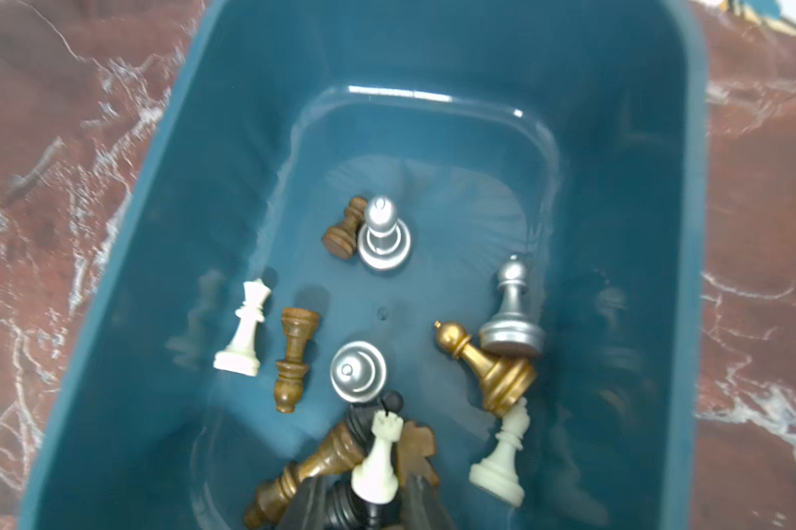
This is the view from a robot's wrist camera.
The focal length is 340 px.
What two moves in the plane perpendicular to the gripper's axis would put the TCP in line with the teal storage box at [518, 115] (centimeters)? Right 7.4 cm, then up 8.8 cm
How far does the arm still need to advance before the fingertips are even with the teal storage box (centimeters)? 12.3 cm
